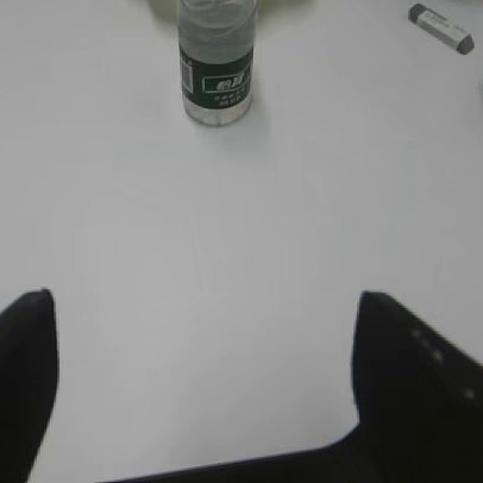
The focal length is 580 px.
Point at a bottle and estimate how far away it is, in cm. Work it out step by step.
Pixel: (217, 4)
Edge pixels: (179, 19), (255, 19)
Span in pixels = 255 − 179 = 76 px
True span ≈ 5.3 cm
Distance = focal length × true span / span in pixels = 580 × 5.3 / 76 = 40.4 cm
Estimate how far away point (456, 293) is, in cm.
40.6
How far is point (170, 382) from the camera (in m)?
0.38
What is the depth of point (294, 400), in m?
0.37
